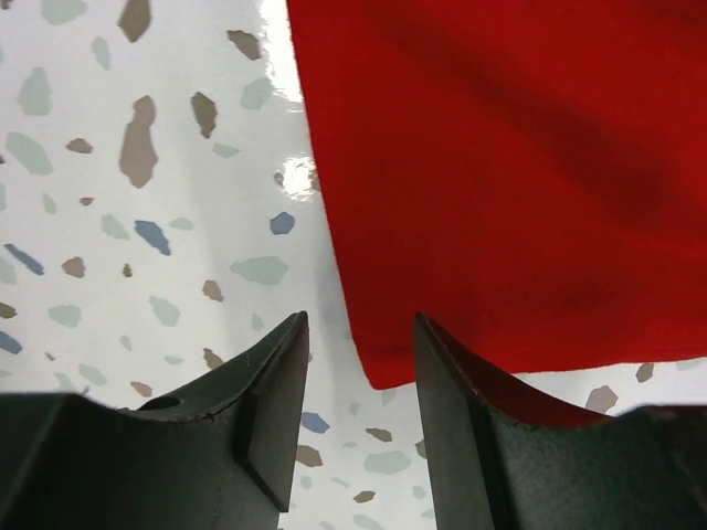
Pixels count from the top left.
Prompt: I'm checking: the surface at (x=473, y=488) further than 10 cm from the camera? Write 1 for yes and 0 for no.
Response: 0

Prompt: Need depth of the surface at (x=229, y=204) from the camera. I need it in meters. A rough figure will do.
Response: Maybe 0.15 m.

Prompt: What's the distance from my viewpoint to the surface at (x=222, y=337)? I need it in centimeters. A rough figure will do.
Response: That's 18 cm.

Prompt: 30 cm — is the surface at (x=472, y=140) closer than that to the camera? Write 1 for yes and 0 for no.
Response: 1

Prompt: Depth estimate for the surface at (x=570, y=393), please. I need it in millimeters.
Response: 179 mm from the camera.

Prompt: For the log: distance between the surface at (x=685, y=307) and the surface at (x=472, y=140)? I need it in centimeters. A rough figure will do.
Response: They're about 10 cm apart.

